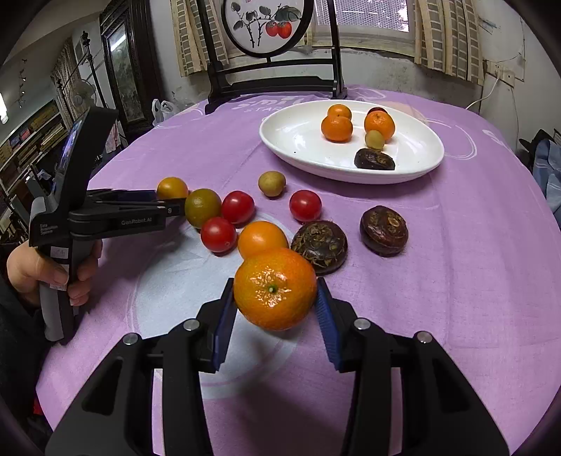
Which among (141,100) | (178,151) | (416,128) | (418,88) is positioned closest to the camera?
(416,128)

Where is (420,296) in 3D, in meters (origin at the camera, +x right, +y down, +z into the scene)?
(0.102, 0.048, 0.125)

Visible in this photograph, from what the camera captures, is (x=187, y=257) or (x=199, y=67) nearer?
(x=187, y=257)

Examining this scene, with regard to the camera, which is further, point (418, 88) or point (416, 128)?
point (418, 88)

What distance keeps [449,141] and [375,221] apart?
10.53 inches

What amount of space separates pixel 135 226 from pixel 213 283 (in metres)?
0.08

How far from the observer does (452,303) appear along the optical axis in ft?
0.37

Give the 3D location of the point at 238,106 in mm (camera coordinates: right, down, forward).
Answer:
(-99, -304, 469)

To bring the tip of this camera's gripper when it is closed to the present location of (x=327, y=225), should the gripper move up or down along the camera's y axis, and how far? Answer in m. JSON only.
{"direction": "up", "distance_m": 0.039}

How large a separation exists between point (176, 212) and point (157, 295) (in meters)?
0.08

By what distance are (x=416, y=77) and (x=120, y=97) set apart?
2073 mm

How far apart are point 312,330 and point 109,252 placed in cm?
23.8

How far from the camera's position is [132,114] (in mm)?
1280

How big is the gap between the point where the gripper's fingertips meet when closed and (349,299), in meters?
0.05

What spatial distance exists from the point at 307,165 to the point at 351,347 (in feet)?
0.55

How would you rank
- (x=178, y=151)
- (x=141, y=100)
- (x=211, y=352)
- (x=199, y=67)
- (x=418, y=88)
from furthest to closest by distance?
(x=141, y=100), (x=199, y=67), (x=418, y=88), (x=178, y=151), (x=211, y=352)

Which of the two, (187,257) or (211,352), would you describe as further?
(187,257)

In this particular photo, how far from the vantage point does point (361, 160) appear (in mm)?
195

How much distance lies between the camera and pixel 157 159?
1.099ft

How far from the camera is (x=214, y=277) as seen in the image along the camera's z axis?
164 millimetres

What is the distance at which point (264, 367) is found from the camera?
0.375ft

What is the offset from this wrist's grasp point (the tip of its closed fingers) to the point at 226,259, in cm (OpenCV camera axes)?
(-4.4, -1.2, 4.6)

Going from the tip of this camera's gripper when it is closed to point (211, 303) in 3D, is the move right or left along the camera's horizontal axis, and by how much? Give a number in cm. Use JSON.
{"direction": "left", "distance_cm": 3.1}

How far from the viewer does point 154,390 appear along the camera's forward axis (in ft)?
0.33

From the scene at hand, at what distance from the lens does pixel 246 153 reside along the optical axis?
288mm

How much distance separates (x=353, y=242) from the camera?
0.551 feet

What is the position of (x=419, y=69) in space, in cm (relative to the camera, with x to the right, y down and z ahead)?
(66.4, -74.5, 63.0)
